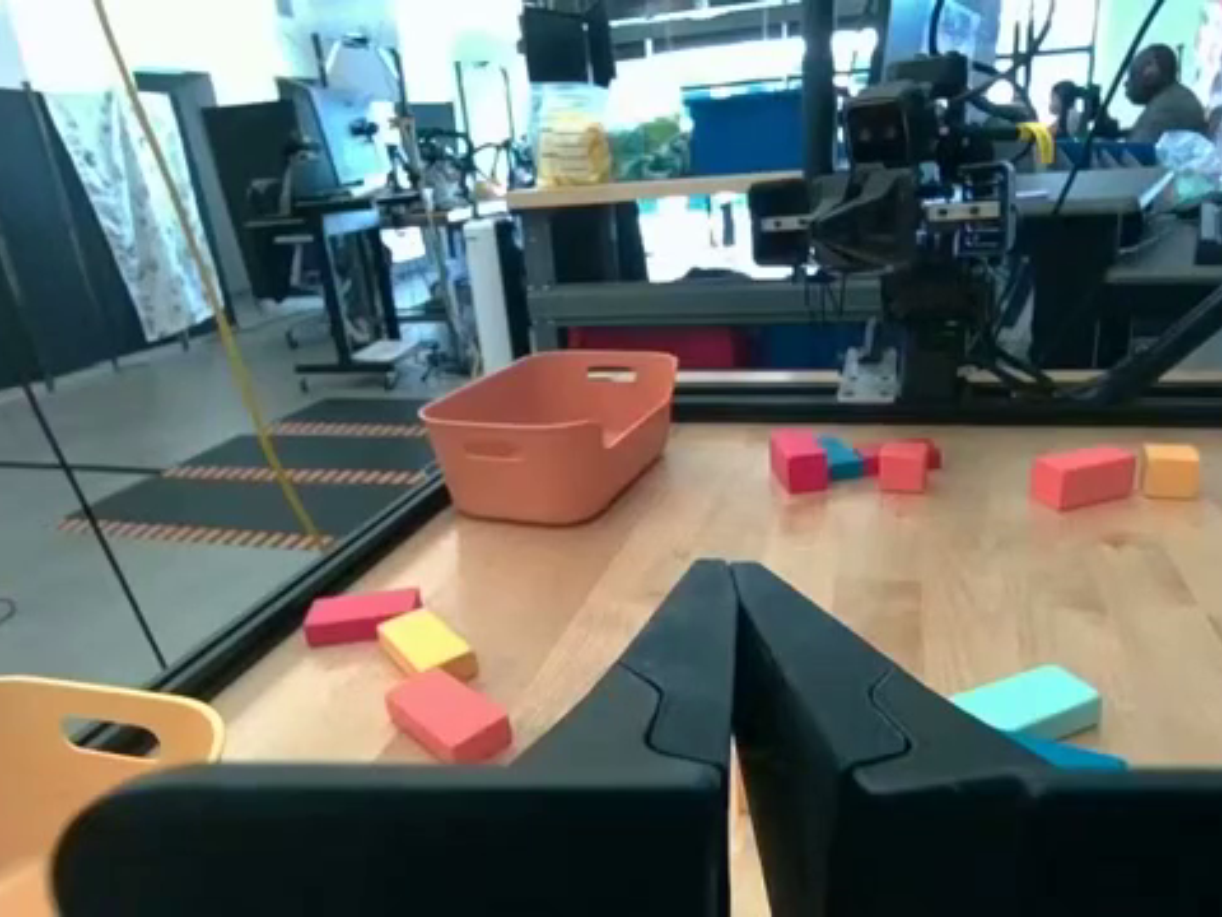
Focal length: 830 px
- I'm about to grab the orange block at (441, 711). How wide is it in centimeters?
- about 3.2 cm
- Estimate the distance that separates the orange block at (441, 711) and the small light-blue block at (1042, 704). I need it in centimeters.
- about 25.9 cm
